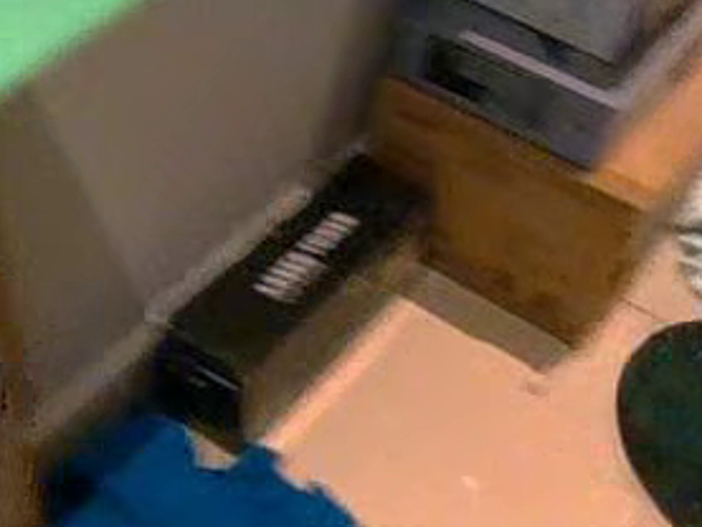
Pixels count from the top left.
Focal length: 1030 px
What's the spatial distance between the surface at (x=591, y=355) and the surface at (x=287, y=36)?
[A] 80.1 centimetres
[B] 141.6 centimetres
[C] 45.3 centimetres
C
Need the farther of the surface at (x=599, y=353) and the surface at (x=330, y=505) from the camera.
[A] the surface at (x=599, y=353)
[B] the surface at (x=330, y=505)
A
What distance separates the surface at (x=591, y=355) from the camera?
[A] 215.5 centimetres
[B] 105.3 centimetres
B
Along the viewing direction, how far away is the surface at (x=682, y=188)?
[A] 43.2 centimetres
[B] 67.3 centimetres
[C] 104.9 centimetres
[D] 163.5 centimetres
C
